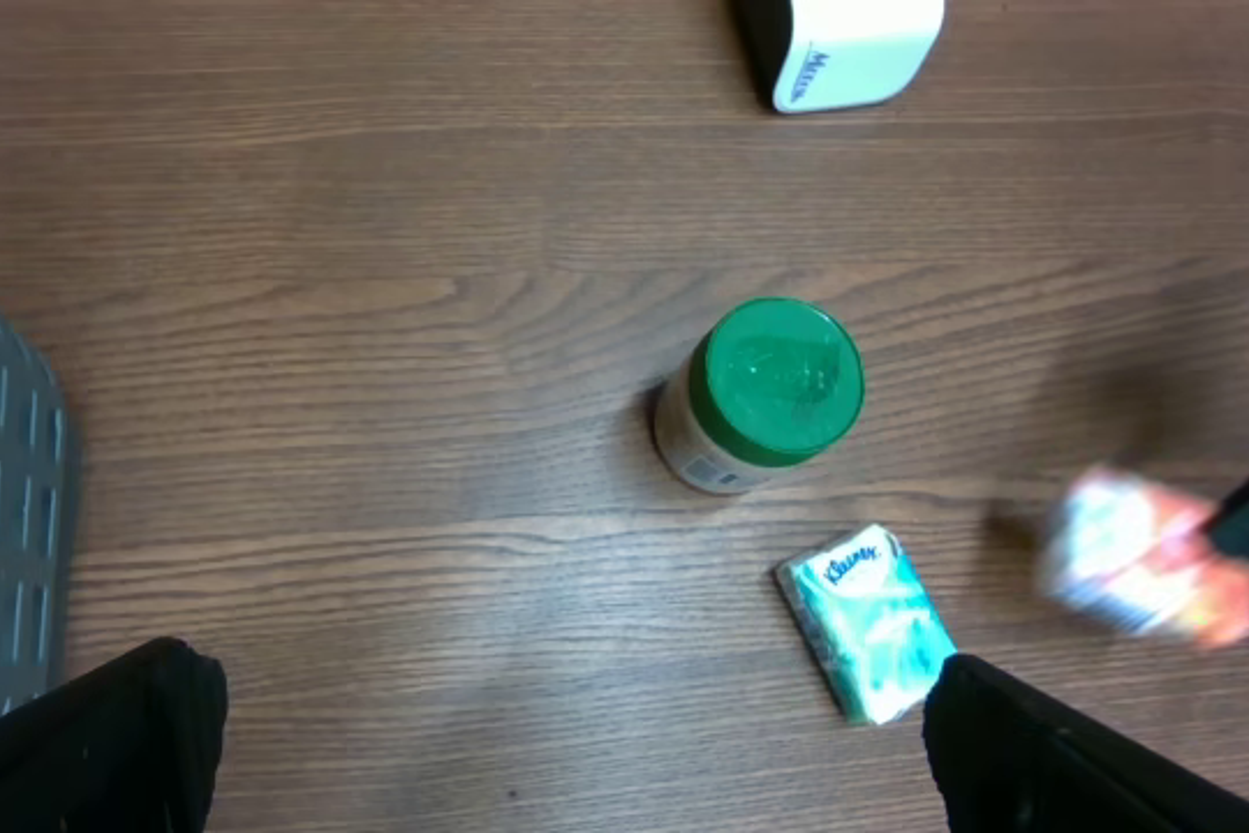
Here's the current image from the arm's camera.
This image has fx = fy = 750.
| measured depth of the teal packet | 0.324 m |
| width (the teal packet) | 0.056 m |
